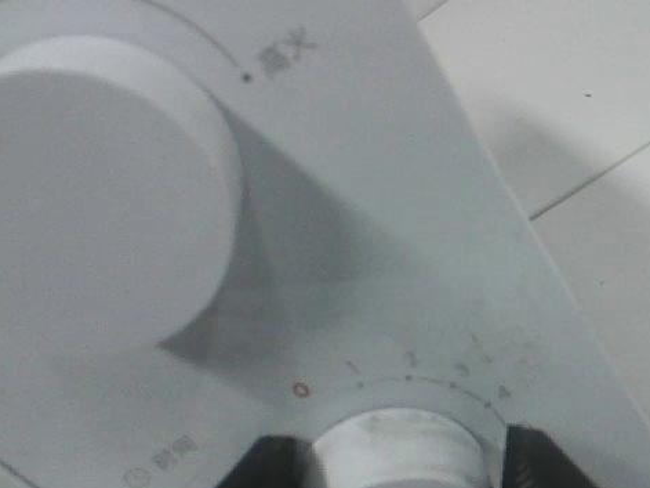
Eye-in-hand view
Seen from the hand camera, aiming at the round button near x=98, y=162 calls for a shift up.
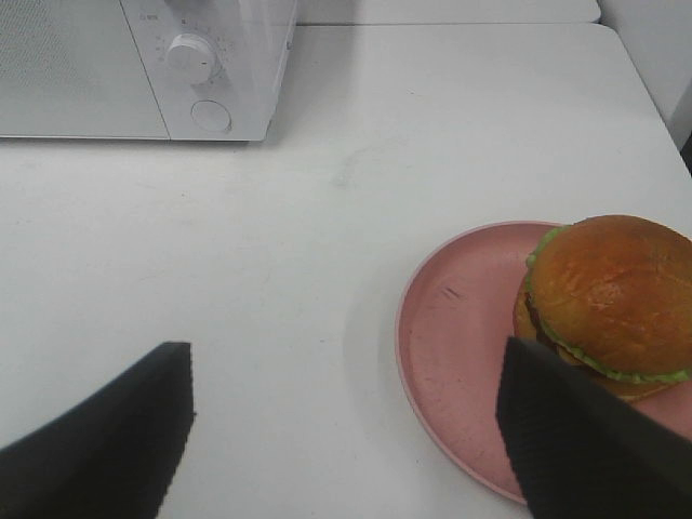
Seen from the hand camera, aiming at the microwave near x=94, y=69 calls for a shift up.
